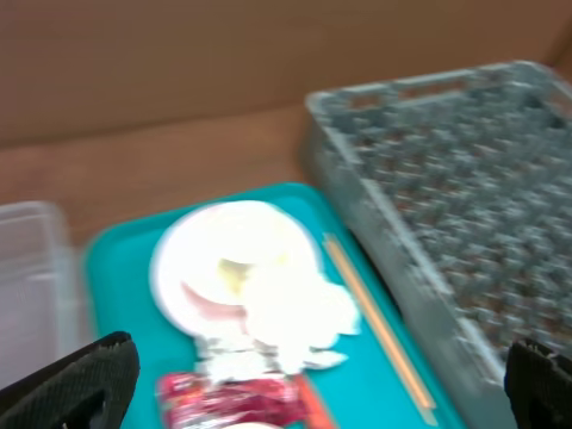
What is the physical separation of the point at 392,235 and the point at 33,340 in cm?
38.3

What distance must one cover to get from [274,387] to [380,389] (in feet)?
0.40

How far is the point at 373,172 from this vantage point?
55.4 cm

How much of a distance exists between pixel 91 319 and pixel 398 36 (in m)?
0.62

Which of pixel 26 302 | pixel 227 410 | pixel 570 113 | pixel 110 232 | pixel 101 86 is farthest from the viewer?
pixel 570 113

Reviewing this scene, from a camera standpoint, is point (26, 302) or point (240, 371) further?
point (26, 302)

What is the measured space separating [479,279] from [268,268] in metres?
0.28

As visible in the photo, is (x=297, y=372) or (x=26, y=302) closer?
(x=297, y=372)

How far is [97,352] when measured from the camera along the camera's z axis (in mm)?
84

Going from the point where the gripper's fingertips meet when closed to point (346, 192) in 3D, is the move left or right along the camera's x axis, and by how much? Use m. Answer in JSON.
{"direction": "right", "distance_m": 0.071}

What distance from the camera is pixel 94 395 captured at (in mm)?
83

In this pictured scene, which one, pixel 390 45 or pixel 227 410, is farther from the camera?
pixel 390 45

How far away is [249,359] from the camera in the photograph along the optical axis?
372mm

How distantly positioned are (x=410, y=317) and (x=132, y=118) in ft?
1.56

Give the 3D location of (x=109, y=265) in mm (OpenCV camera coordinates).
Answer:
(-201, 58, 462)

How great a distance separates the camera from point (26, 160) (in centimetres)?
54.4

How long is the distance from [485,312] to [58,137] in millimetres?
615

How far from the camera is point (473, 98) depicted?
26.60 inches

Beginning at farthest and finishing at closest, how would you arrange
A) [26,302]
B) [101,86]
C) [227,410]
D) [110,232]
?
[101,86] → [110,232] → [26,302] → [227,410]

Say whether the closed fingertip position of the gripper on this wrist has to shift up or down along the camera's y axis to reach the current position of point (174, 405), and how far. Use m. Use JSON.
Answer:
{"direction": "down", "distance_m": 0.137}

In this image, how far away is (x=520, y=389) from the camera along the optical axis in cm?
8.4

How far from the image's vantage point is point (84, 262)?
0.45 metres

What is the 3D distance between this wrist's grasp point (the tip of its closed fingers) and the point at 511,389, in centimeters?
4.8

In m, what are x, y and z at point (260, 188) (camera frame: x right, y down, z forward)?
(-0.033, -0.035, 0.535)

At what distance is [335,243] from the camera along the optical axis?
50.7cm

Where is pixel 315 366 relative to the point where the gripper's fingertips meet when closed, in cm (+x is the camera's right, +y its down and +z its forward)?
(2.3, 12.4, 30.5)

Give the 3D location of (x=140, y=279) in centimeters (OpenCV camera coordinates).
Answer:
(-16.4, 7.4, 45.5)
